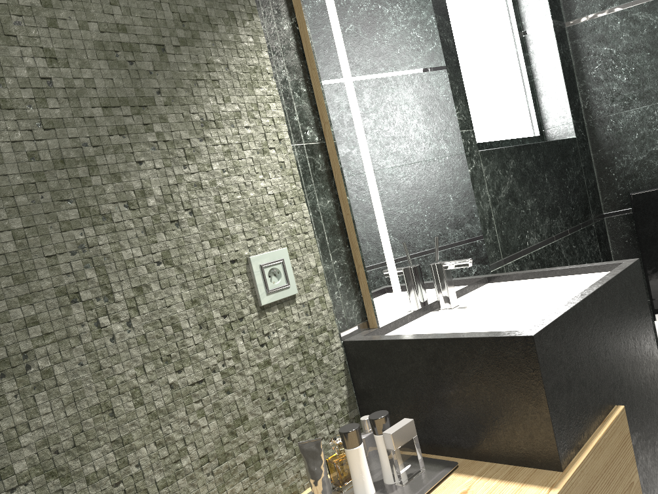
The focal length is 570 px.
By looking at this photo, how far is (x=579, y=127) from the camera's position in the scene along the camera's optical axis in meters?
3.08

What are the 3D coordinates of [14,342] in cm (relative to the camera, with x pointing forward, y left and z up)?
(114, 57, -17)

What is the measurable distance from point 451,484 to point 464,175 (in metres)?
1.18

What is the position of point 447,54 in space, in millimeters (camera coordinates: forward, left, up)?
(2242, -474, 773)

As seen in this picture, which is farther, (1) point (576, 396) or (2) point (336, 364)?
(2) point (336, 364)

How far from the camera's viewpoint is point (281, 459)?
4.88 ft

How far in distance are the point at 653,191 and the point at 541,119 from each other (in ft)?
2.43

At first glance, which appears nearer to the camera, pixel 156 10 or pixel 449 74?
pixel 156 10

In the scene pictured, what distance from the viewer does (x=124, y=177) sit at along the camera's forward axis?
4.32ft

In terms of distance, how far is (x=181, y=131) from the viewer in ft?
4.65

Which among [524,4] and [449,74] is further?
[524,4]

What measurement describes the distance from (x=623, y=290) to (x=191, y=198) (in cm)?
125

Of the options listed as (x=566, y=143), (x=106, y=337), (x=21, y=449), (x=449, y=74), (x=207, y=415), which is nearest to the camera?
(x=21, y=449)

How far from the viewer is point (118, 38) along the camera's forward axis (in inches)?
52.9

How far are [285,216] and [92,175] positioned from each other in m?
0.49

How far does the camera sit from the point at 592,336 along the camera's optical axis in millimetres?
1434

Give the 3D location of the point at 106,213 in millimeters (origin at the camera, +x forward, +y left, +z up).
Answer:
(1281, 460, 71)

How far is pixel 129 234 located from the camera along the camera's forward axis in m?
1.31

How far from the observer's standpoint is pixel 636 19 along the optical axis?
2937 mm

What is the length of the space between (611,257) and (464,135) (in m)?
1.52

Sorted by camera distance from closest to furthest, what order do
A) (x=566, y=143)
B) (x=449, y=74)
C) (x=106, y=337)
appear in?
1. (x=106, y=337)
2. (x=449, y=74)
3. (x=566, y=143)

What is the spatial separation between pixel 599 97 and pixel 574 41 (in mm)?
354

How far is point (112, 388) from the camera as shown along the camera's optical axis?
1.25 m
